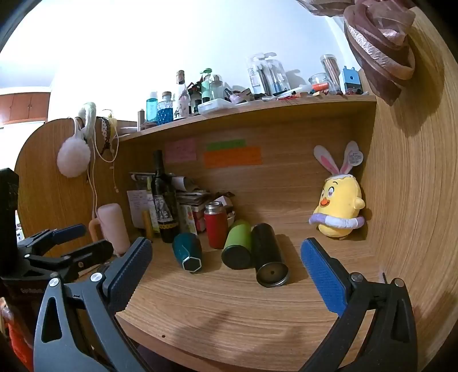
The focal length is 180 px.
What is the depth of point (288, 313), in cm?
22.6
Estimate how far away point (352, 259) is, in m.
0.316
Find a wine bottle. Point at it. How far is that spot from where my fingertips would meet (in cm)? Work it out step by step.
Where the fingertips would meet: at (226, 238), depth ≈ 12.9 cm
Wine bottle: at (164, 197), depth ≈ 51.5 cm
Forward = object depth − fingertip depth = 51.5 − 12.9 = 38.6 cm
Right of the fingertips ≈ -18.5 cm
Down from the fingertips ≈ -1.6 cm
Distance = √(forward² + right² + down²) = √(38.6² + (-18.5)² + (-1.6)²) = 42.8 cm
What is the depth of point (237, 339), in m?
0.190
